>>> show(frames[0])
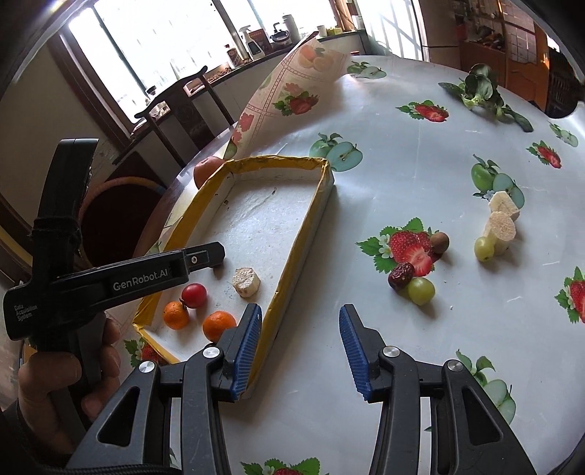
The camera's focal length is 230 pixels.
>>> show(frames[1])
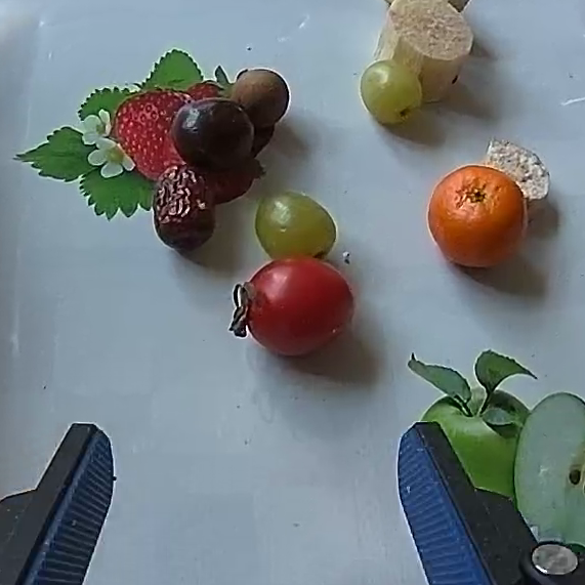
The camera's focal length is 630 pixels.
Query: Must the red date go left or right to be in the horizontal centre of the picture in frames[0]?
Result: left
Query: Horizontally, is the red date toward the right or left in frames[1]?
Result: left
